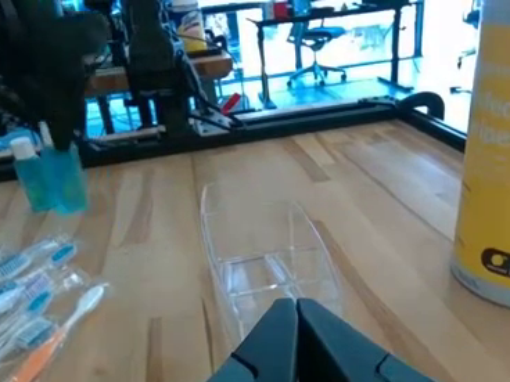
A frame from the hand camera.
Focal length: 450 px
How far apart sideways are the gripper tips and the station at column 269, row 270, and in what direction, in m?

0.003 m to the left

